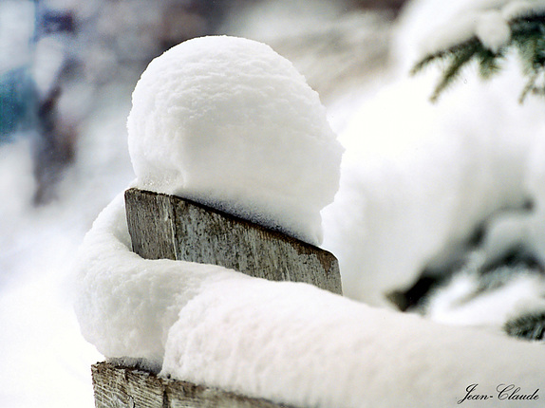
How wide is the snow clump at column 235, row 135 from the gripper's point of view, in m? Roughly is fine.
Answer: 0.14 m
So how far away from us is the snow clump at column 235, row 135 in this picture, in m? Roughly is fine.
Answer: 0.46 m
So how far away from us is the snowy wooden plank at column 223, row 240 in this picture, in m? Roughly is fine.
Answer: 0.46 m
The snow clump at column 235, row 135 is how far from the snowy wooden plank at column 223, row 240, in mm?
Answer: 64 mm
